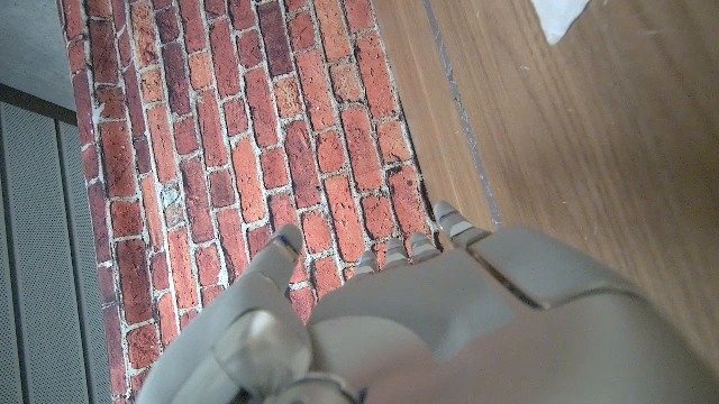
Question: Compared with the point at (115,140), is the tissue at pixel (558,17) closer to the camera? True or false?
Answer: True.

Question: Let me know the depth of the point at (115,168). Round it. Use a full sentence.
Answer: The distance from the camera to the point at (115,168) is 0.63 metres.

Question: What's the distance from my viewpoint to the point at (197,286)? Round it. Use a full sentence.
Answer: In this image, the depth of the point at (197,286) is roughly 0.58 metres.

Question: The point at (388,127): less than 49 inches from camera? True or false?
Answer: True.

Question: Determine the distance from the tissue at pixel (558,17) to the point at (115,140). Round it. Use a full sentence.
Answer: The straight-line distance between the tissue at pixel (558,17) and the point at (115,140) is 0.89 metres.

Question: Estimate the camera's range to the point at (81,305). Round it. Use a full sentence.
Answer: The estimated depth of the point at (81,305) from the camera is 1.06 metres.

